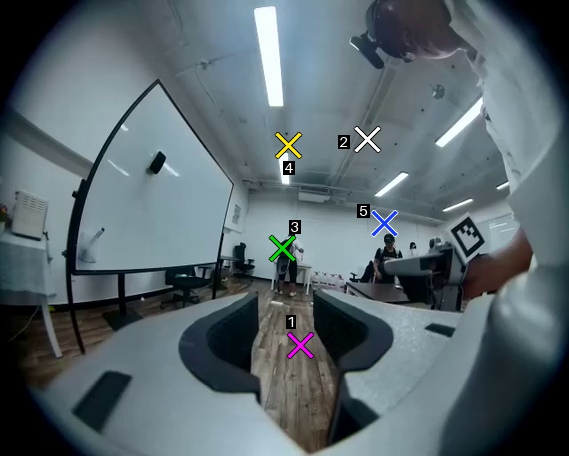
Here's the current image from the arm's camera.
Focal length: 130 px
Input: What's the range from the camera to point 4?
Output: 3.03 m.
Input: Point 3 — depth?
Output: 3.29 m.
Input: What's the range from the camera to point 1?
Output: 1.30 m.
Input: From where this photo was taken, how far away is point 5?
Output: 4.84 m.
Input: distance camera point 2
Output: 2.65 m.
